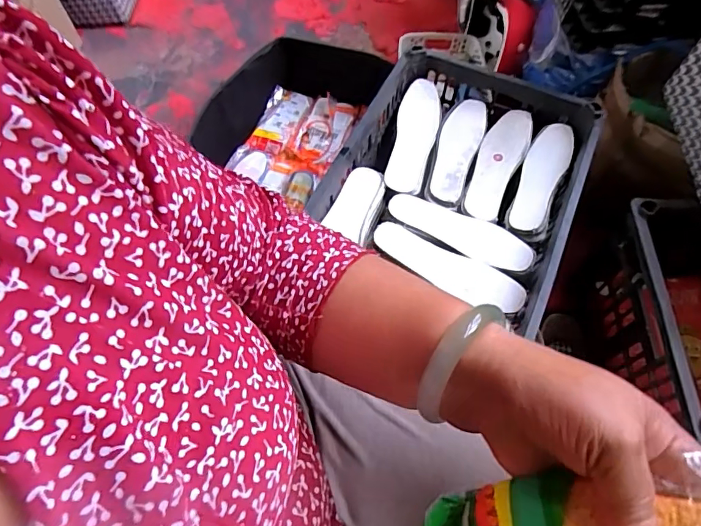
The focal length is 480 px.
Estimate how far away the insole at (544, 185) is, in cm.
75.1
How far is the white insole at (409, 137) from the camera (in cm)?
79.4
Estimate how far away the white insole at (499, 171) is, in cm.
77.7
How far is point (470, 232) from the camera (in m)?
0.708
